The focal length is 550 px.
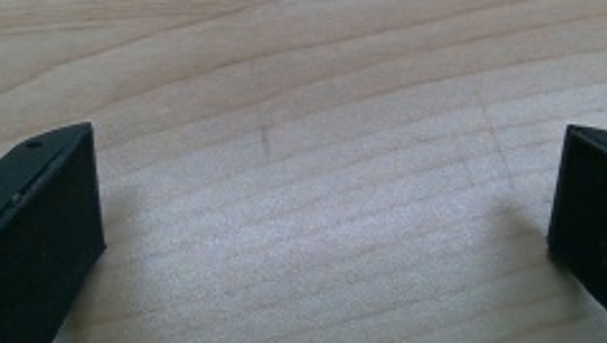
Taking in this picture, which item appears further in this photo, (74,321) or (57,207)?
(74,321)

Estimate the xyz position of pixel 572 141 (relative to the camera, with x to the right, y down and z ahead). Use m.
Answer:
(0.041, -0.005, 0.087)

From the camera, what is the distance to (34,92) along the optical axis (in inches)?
4.50

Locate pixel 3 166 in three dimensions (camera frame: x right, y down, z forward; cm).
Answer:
(-4.2, -0.1, 7.5)

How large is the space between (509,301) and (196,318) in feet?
0.184

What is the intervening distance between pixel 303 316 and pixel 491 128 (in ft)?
0.179

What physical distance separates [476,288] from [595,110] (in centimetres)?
4.8

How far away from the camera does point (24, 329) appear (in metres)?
0.070

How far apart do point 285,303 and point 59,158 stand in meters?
0.047

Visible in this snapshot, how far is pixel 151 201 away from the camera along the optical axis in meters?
0.107

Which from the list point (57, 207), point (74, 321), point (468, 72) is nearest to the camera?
point (57, 207)

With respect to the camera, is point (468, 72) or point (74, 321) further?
point (468, 72)

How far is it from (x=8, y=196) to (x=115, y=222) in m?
0.038

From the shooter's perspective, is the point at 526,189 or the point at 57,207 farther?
the point at 526,189

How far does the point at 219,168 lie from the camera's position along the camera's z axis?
0.110m

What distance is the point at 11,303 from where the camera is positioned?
2.61 inches

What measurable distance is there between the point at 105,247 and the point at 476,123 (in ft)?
0.256

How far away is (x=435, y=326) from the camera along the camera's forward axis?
0.101 metres

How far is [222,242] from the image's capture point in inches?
4.12

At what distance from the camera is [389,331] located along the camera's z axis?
10.0cm

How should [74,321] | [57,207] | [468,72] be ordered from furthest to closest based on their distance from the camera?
[468,72], [74,321], [57,207]

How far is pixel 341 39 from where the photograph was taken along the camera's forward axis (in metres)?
0.123

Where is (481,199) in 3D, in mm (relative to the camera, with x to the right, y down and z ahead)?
(35, 5, 110)
